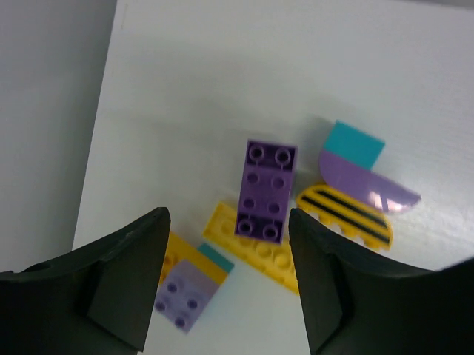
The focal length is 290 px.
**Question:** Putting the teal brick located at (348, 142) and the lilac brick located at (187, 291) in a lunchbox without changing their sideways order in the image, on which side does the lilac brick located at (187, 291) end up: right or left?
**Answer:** left

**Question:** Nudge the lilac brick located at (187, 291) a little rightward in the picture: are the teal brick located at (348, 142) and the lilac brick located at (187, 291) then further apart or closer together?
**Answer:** closer together

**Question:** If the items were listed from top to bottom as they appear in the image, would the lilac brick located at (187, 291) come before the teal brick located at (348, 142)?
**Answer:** no

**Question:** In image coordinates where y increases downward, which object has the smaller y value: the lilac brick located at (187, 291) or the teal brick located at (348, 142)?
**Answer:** the teal brick

